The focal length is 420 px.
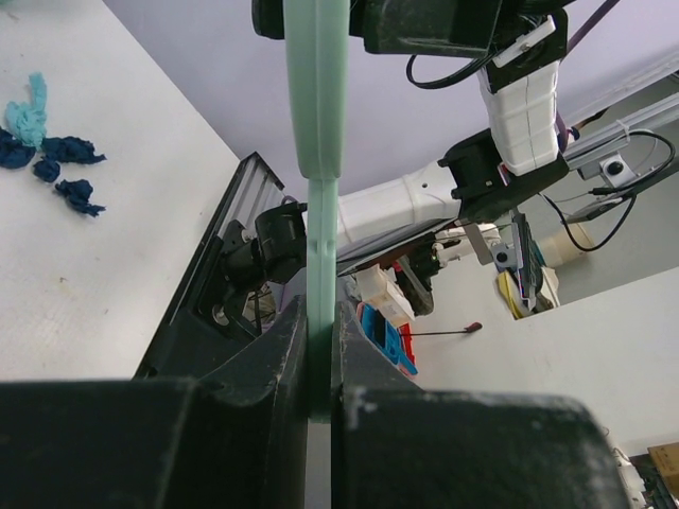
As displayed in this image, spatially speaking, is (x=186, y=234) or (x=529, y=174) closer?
(x=529, y=174)

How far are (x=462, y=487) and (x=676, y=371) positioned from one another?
2.35 m

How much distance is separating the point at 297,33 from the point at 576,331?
2344mm

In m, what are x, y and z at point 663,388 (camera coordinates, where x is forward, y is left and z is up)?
(1.795, -1.421, -0.564)

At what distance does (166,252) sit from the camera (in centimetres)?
51.3

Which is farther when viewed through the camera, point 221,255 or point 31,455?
point 221,255

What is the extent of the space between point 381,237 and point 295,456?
788 millimetres

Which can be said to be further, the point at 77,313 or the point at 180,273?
the point at 180,273

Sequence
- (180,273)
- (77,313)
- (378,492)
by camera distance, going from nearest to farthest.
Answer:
1. (378,492)
2. (77,313)
3. (180,273)

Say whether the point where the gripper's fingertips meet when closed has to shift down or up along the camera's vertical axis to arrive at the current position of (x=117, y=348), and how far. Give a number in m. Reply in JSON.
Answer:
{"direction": "down", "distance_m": 0.071}

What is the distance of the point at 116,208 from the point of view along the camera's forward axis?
1.554 ft

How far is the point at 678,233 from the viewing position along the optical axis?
6.640 feet

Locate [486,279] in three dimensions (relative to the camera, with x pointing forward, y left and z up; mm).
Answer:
(2387, -855, -116)

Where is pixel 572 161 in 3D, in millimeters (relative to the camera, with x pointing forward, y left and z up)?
(729, -415, 172)

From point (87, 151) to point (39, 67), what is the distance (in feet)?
0.37

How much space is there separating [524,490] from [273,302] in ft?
2.13

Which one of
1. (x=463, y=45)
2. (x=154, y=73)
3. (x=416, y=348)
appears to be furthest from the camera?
(x=416, y=348)

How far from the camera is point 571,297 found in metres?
2.13

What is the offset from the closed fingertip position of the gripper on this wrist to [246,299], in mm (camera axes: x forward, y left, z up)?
(446, 124, -40)

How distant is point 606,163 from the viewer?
70.2 cm

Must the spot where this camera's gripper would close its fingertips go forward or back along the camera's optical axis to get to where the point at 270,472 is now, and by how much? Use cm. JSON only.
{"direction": "back", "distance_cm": 8.9}

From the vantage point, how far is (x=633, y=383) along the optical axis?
73.00 inches

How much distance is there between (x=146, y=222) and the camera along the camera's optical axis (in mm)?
507

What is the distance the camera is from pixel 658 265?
2001 millimetres

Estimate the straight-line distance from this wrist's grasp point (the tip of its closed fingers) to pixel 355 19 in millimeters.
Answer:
138

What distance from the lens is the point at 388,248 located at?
86.9 centimetres

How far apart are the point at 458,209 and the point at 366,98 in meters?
0.32
